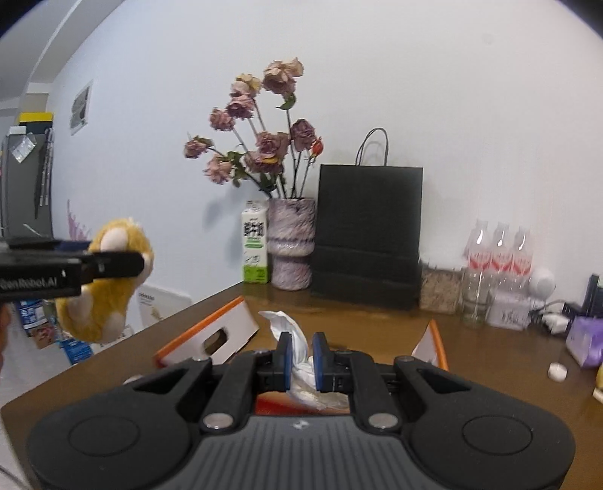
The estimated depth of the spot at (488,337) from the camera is forty-eight centimetres.
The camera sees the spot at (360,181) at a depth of sixty-one centimetres.
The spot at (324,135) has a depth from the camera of seventy-two centimetres.
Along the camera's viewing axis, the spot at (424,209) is sixty-six centimetres out.
